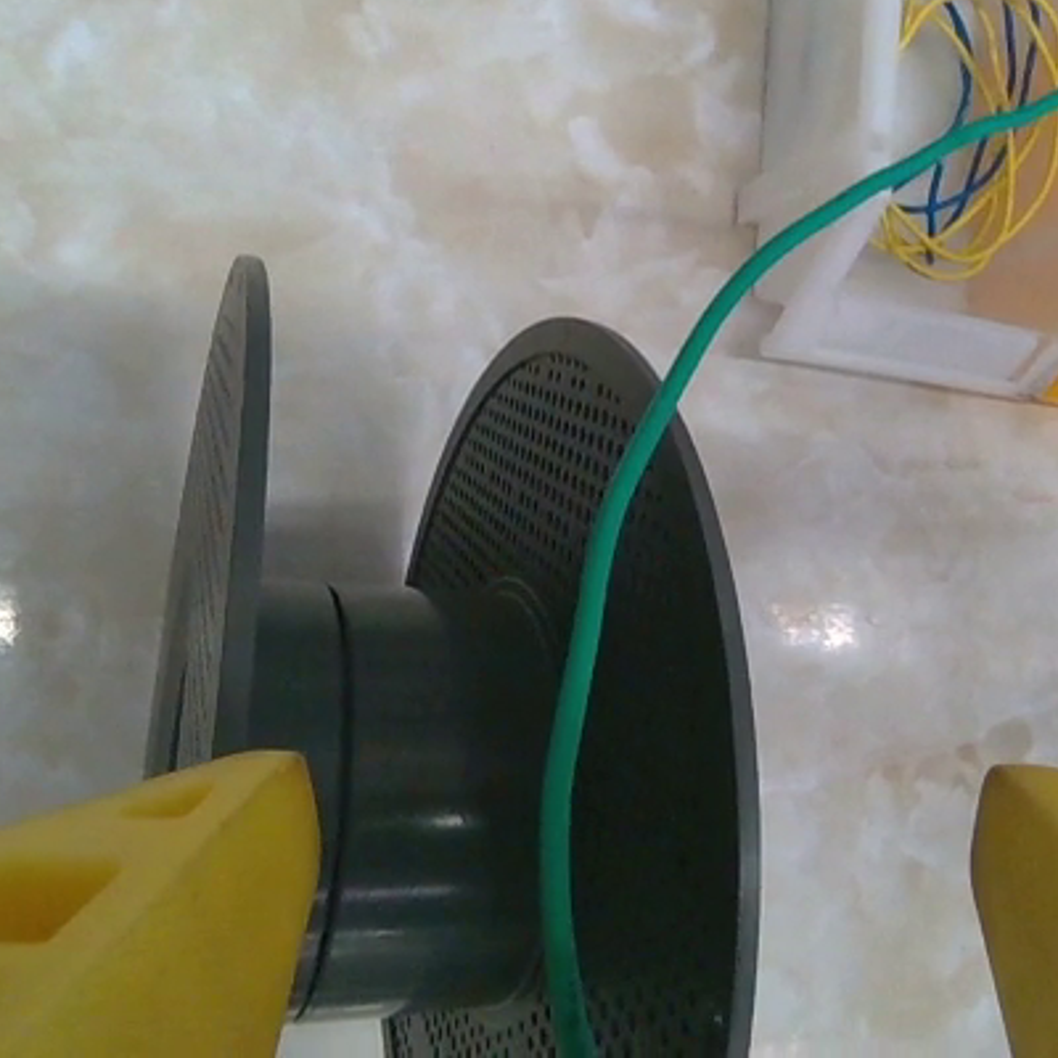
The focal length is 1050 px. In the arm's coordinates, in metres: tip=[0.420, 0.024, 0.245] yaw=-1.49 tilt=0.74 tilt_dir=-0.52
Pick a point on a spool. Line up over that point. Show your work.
Spool: pixel (472, 768)
Spot straight below the gripper: (384, 698)
Offset right in the picture ≈ 0.015 m
Offset up in the picture ≈ -0.012 m
Picture right, in the arm's axes = (cos(yaw), sin(yaw)) = (cos(-1.49), sin(-1.49)) = (0.081, -0.997)
Picture up, in the arm's axes = (-sin(yaw), cos(yaw)) = (0.997, 0.081)
Move = offset right × picture right + offset up × picture up = 0.015 × (0.081, -0.997) + (-0.012) × (0.997, 0.081) = (-0.011, -0.016) m
Target = tip + move = (0.420, 0.024) + (-0.011, -0.016) = (0.409, 0.008) m
Length of the move = √((-0.011)² + (-0.016)²) = 0.019 m
Already lined up (within 0.02 m)? 0.019 < 0.02, so yes
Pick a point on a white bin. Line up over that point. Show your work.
White bin: pixel (863, 54)
Spot straight below the gripper: (384, 698)
Offset right in the picture ≈ 0.147 m
Offset up in the picture ≈ 0.177 m
Picture right, in the arm's axes = (cos(yaw), sin(yaw)) = (cos(-1.49), sin(-1.49)) = (0.081, -0.997)
Picture up, in the arm's axes = (-sin(yaw), cos(yaw)) = (0.997, 0.081)
Move = offset right × picture right + offset up × picture up = 0.147 × (0.081, -0.997) + 0.177 × (0.997, 0.081) = (0.188, -0.132) m
Target = tip + move = (0.420, 0.024) + (0.188, -0.132) = (0.608, -0.108) m
Length of the move = √(0.188² + (-0.132)²) = 0.230 m
Already lined up (within 0.02 m)? 0.230 ≥ 0.02, so no
